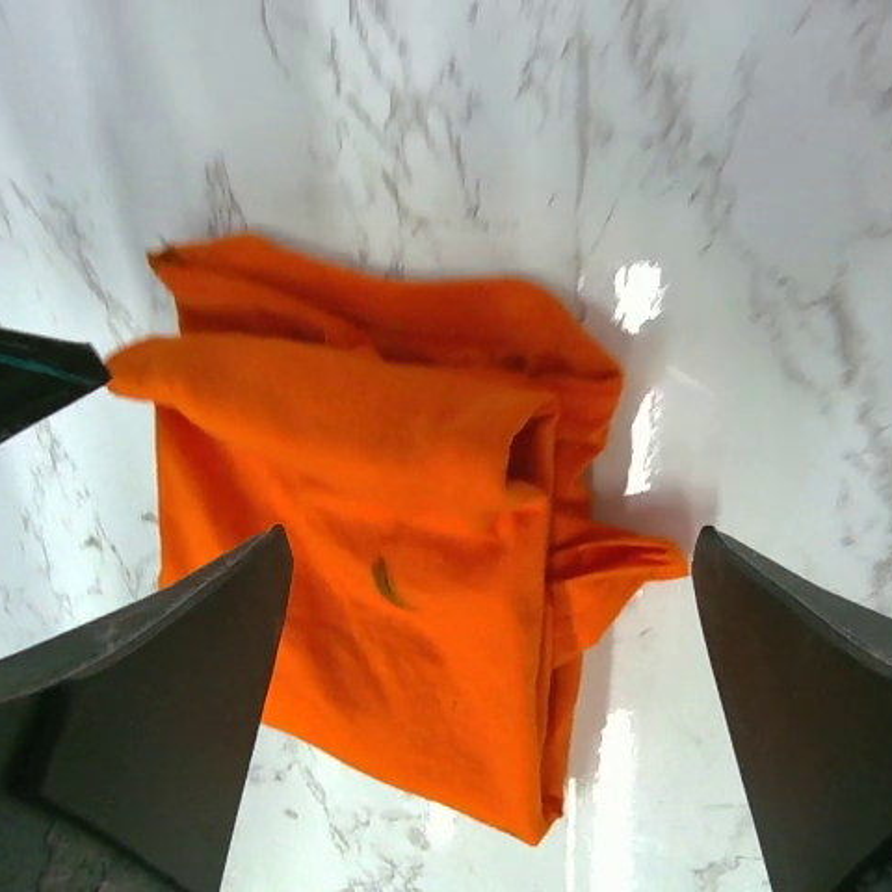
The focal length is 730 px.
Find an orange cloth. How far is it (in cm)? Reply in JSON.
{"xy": [417, 426], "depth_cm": 19.9}
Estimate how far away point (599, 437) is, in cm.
21.8
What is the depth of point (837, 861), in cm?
8.8
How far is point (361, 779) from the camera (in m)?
0.36
